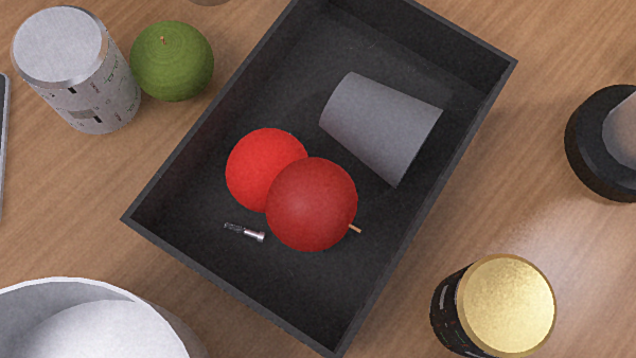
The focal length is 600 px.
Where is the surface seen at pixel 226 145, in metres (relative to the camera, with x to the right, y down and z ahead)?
(-0.085, -0.032, 0.570)

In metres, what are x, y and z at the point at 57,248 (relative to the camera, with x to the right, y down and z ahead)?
(-0.226, 0.060, 0.545)

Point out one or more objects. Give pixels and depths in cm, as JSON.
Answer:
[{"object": "can", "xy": [76, 68], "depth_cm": 47.2}, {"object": "cup", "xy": [378, 124], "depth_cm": 50.0}]

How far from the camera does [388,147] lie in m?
0.499

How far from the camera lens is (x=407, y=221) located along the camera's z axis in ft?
1.816

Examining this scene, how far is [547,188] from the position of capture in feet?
1.864

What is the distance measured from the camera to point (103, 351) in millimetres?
518

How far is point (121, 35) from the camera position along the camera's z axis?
0.603 m

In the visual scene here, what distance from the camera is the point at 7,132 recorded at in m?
0.573

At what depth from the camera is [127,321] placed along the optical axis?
0.525 meters

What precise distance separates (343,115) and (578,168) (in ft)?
0.769

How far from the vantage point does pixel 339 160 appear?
56.8cm

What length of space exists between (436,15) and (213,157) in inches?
9.53

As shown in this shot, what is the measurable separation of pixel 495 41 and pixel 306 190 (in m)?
0.301
